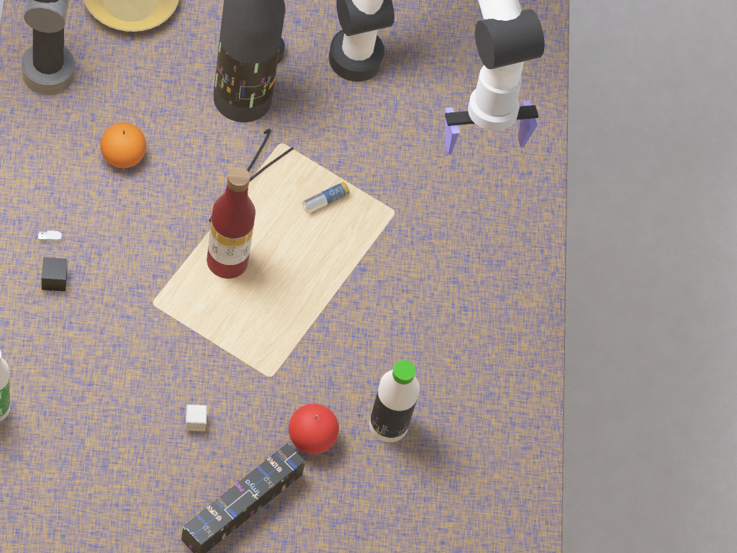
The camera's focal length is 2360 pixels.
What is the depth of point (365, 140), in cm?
352.4
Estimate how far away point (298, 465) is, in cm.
320.0
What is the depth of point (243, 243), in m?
3.30
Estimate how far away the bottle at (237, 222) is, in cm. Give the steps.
Real size ~ 6.0 cm
Edge pixels: (211, 219), (254, 225)
Apparent size = sqrt((254 - 211)**2 + (225 - 219)**2) = 43 px
Distance from the camera = focal length * real size / apparent size = 2360 * 6.0 / 43 = 329.3 cm
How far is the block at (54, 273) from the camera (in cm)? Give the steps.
Real size ~ 4.6 cm
Edge pixels: (53, 290), (55, 258)
Apparent size = sqrt((55 - 53)**2 + (290 - 258)**2) = 32 px
Distance from the camera = focal length * real size / apparent size = 2360 * 4.6 / 32 = 339.2 cm
